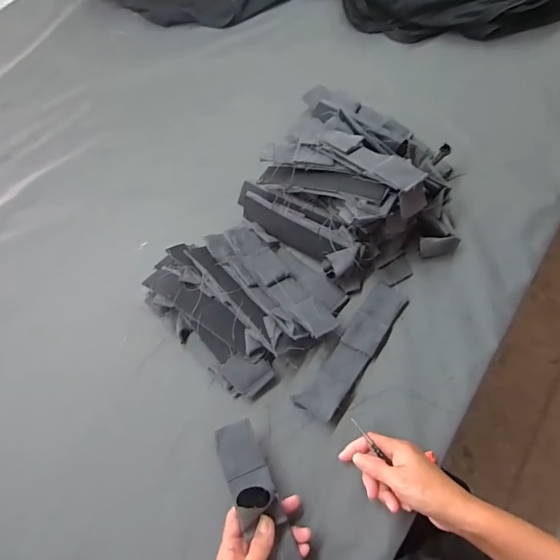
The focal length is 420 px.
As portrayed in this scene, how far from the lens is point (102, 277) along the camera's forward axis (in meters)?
0.617

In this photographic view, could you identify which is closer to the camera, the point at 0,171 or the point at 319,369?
the point at 319,369

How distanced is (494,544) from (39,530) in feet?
1.652

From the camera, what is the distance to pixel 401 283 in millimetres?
582

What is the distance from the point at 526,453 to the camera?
115.7 centimetres

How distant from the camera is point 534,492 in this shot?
1.114 m

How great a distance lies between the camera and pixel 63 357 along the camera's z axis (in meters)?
0.582

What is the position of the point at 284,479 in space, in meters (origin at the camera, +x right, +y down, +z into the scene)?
(0.004, 0.229, 0.478)

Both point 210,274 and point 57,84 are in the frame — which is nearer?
point 210,274

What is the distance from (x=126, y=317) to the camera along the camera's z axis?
1.923 feet

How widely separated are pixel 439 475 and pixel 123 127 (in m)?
0.750

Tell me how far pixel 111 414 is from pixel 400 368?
383 millimetres

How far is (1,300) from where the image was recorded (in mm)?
602

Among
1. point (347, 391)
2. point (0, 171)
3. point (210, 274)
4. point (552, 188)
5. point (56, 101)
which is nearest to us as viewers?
point (347, 391)

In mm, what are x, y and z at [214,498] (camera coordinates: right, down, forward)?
(-76, 255, 486)

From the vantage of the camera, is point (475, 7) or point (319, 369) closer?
point (319, 369)

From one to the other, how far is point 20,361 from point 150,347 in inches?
7.29

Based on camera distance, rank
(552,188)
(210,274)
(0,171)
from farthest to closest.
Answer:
1. (0,171)
2. (552,188)
3. (210,274)

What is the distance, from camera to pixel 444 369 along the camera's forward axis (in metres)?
0.528

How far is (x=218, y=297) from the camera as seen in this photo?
0.544m

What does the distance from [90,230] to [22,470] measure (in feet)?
1.137

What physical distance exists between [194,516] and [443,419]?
1.023 feet

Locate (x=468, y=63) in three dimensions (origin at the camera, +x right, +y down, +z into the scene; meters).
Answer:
(0.380, -0.437, 0.859)
